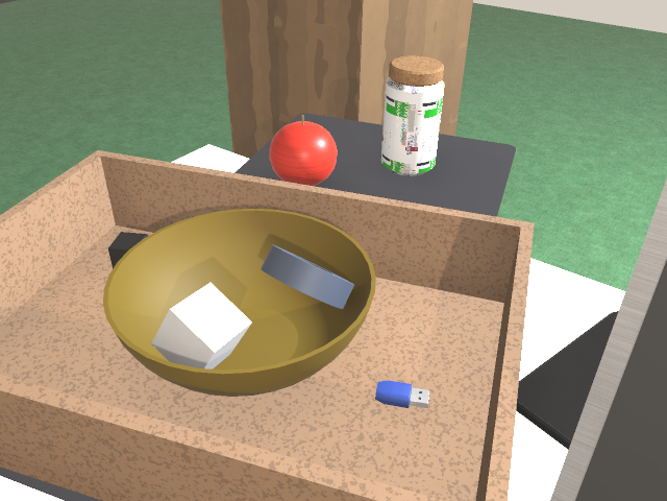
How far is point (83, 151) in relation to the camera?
2519 mm

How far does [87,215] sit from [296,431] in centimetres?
28.6

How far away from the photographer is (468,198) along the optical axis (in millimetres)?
638

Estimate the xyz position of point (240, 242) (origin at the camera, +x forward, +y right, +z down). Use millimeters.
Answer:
(495, -75, -6)

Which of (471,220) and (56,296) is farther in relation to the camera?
(56,296)

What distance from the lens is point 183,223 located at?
473mm

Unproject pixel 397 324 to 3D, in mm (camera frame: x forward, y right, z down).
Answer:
(472, 49, 56)

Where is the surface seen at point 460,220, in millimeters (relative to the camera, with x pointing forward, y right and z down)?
(467, 96, -23)

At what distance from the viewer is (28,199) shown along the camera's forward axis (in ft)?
1.566

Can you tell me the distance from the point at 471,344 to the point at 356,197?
0.469 ft

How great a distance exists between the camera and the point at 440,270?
497 millimetres

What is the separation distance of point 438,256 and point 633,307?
0.856ft

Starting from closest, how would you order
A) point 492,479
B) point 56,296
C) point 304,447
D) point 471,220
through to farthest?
point 492,479, point 304,447, point 471,220, point 56,296

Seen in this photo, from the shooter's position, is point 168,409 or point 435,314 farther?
point 435,314

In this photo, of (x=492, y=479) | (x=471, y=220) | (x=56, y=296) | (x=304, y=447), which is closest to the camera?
(x=492, y=479)

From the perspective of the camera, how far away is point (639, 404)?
237 millimetres

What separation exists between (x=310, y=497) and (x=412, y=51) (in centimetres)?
158.9

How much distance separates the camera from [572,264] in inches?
75.02

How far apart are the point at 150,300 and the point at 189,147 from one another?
2218 millimetres

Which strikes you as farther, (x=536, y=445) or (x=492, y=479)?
(x=536, y=445)

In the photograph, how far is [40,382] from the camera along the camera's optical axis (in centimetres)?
41.7

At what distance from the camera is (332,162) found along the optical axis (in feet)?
2.074

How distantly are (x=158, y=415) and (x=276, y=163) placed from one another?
1.005 feet
